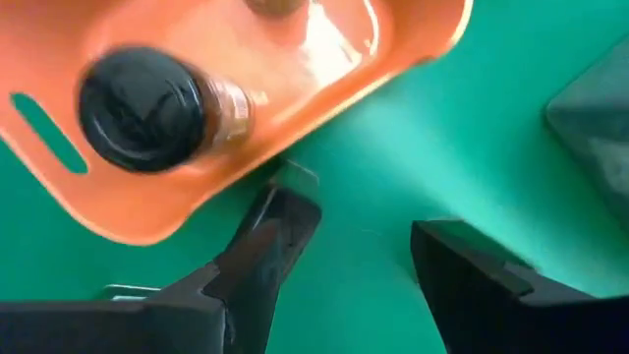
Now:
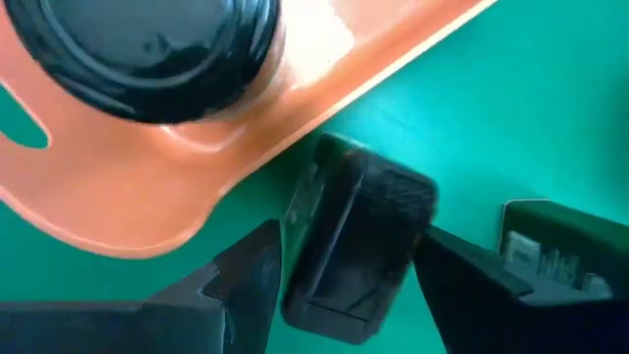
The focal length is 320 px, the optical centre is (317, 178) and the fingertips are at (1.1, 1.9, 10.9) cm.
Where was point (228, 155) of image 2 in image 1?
[209, 180]
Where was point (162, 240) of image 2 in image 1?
[152, 235]
